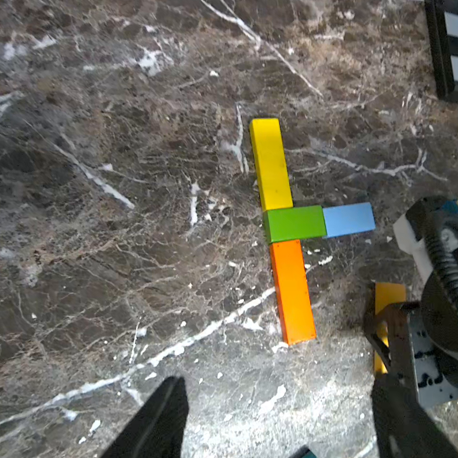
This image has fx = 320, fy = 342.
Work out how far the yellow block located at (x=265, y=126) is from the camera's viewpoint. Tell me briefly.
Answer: I'd say 0.331 m.
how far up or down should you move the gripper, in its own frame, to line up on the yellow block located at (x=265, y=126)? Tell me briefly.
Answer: Offset is 0.009 m up.
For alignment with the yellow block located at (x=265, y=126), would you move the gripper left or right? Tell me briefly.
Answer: left
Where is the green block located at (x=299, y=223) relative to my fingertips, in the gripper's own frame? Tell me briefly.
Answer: Shift 0.025 m right, 0.069 m down and 0.217 m forward.
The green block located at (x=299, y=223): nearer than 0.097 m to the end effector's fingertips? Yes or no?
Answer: no
